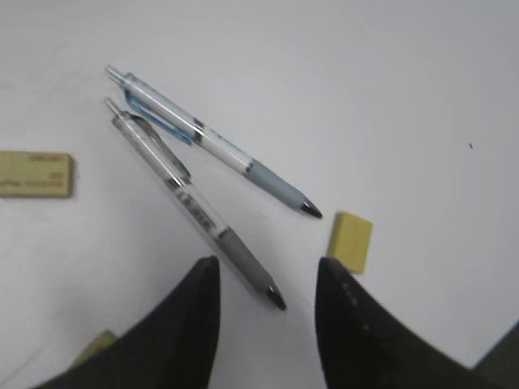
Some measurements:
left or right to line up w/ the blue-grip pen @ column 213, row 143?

Pretty sure it's left.

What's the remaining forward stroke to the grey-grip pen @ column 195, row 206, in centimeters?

Something like 10.1 cm.

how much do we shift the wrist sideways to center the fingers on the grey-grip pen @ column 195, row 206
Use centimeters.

Best guess: 3.9 cm left.

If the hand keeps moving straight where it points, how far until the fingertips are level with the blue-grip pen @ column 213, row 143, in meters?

0.122 m from the fingertips.

